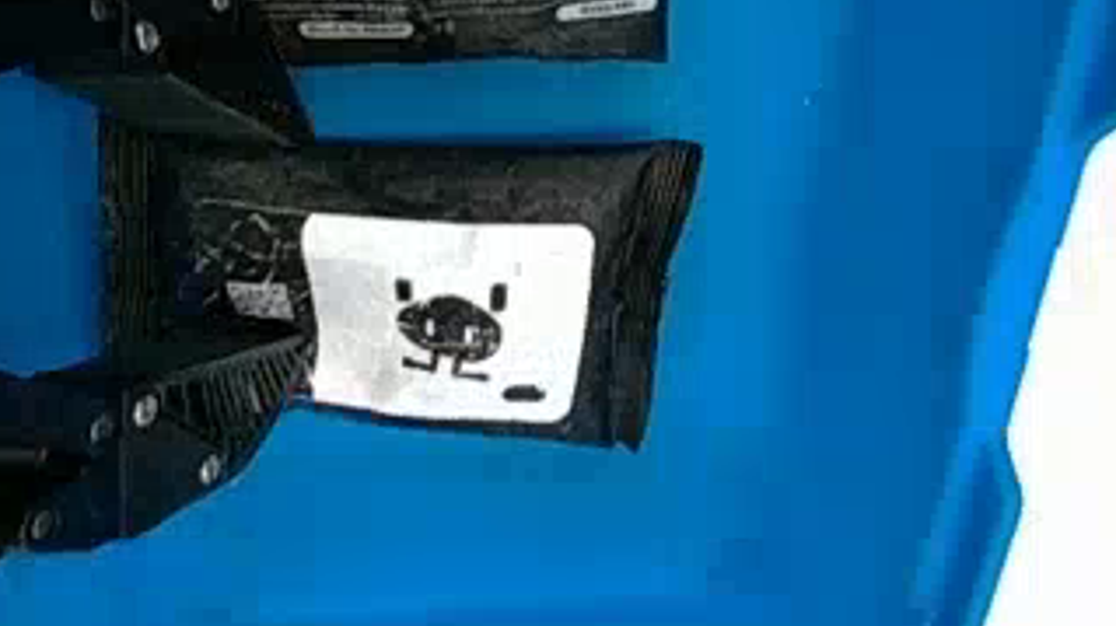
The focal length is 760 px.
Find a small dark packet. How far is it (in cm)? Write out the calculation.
Pixel: (463, 264)
Edges: (395, 422), (402, 150)
Apparent span = √((402 - 395)² + (422 - 150)²) = 272 px
Real span ≈ 7.0 cm
Depth = focal length × real span / apparent span = 760 × 7.0 / 272 = 19.6 cm
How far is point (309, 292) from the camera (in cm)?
18.1
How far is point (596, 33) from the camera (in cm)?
17.7
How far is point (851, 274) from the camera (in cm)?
20.6
